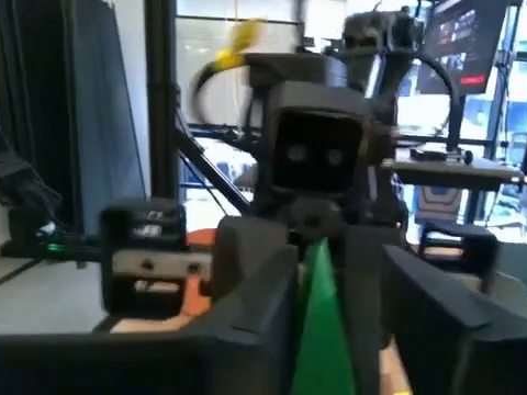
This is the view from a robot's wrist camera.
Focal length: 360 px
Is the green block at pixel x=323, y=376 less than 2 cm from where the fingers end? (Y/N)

N

